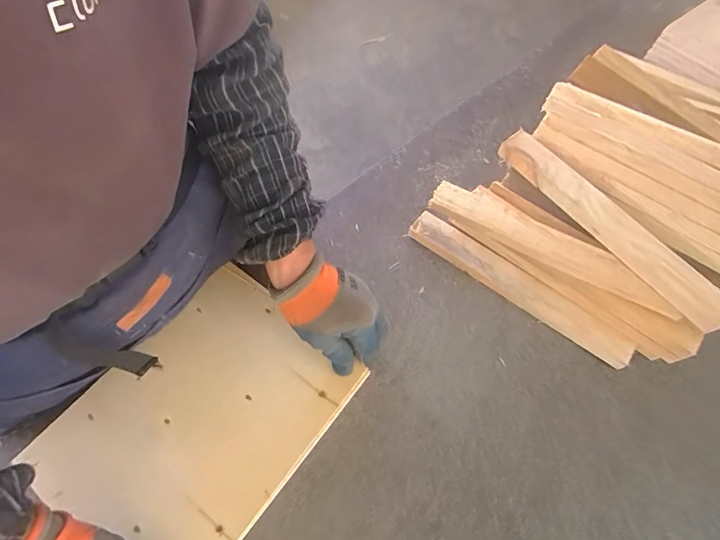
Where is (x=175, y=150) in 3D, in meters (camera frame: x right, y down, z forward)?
(-0.140, -0.090, 0.304)

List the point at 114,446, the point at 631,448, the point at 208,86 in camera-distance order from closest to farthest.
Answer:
the point at 208,86 < the point at 114,446 < the point at 631,448

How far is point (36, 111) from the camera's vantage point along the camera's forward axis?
0.189 meters

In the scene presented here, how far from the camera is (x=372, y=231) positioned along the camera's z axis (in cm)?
57.8

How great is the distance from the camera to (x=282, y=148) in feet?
1.241

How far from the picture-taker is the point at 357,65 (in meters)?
2.046

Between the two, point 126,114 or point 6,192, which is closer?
point 6,192

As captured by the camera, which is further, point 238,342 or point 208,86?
point 238,342

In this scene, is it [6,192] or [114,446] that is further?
[114,446]

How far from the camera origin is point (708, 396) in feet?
1.634

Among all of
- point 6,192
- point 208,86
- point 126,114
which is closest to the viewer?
point 6,192

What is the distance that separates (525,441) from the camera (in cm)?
46.2

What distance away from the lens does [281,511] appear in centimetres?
41.8

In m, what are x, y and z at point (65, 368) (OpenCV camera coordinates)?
(-0.268, 0.090, 0.362)

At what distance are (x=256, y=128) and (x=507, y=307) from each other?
0.368 metres

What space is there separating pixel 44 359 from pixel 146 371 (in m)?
0.082

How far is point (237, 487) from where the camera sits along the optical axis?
1.330 ft

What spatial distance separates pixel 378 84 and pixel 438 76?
28.8cm

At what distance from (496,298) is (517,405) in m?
0.131

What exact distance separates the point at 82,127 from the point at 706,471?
65.3 cm

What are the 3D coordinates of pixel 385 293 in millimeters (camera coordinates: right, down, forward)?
(32, 30, 534)

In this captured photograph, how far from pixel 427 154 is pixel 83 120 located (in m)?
0.513

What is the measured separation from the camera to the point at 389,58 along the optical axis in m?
2.044
